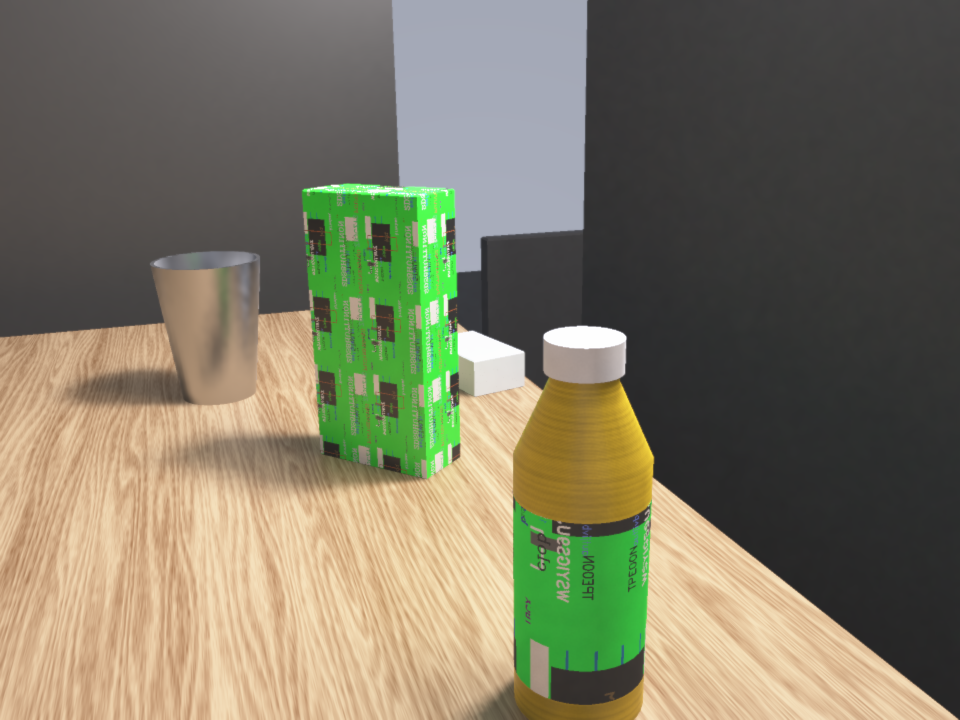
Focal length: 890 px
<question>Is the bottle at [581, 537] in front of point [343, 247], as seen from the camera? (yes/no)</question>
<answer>Yes.</answer>
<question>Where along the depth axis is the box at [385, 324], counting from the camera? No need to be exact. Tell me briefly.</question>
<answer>56 cm or so.</answer>
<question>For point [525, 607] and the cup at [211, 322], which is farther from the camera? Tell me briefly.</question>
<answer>the cup at [211, 322]</answer>
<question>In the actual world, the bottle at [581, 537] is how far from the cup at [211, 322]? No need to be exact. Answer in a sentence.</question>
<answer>That's roughly 46 cm.</answer>
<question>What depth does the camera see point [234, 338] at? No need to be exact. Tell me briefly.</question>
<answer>71 cm.</answer>
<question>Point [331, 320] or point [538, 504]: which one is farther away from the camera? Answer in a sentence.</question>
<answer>Point [331, 320] is further away.</answer>
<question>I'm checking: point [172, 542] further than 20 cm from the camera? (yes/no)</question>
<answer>Yes.</answer>
